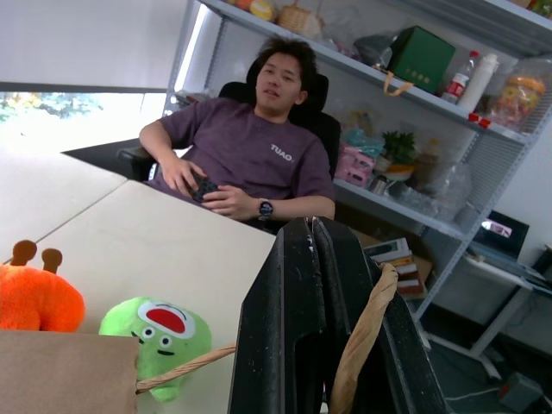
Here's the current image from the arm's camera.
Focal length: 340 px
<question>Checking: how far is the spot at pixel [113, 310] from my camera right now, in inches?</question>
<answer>11.5in.</answer>
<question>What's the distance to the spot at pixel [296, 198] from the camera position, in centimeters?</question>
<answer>94.8cm.</answer>
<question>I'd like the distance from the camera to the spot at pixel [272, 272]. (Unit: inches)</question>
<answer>2.9in.</answer>
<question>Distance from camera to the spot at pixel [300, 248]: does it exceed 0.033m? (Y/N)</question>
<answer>Y.</answer>
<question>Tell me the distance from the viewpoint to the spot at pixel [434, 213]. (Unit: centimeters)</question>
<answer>159.0cm.</answer>
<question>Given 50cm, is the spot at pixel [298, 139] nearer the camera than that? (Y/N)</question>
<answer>N.</answer>
